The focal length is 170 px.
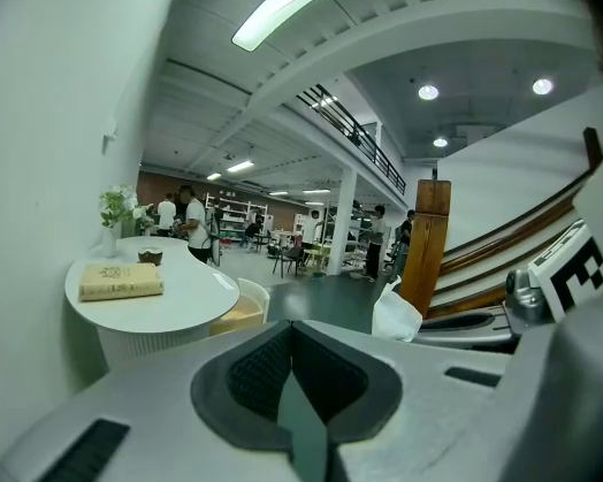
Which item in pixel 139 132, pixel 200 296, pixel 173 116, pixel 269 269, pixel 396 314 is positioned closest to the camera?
pixel 396 314

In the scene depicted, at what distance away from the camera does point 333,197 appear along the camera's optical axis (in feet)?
17.428

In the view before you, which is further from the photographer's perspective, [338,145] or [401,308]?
[338,145]

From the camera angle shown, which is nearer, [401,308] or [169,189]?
[401,308]

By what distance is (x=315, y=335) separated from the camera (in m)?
0.087

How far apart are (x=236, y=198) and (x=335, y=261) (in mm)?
3772

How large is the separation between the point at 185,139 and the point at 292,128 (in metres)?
2.583

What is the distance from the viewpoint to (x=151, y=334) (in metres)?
0.247

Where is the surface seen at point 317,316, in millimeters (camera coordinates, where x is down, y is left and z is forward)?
(892, -190, 1955)

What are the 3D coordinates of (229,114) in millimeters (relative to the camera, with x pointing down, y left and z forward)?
(-2036, 1119, 2263)

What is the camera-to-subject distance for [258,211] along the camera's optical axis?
5330 millimetres

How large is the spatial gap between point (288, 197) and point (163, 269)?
530.5cm

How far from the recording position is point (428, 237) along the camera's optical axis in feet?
2.229

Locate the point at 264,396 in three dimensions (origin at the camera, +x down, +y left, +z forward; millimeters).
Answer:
(81, 18, 72)

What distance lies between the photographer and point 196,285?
0.509 meters

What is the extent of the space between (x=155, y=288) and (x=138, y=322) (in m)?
0.134

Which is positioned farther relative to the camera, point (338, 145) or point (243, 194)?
point (243, 194)

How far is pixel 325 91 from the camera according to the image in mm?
2715

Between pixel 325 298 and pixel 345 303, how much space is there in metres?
0.310

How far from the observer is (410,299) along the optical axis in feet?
2.326

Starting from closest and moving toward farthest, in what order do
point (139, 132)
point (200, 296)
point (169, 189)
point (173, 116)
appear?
point (200, 296) < point (139, 132) < point (173, 116) < point (169, 189)

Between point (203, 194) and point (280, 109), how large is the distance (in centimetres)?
421.2

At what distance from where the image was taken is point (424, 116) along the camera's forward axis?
12.697ft
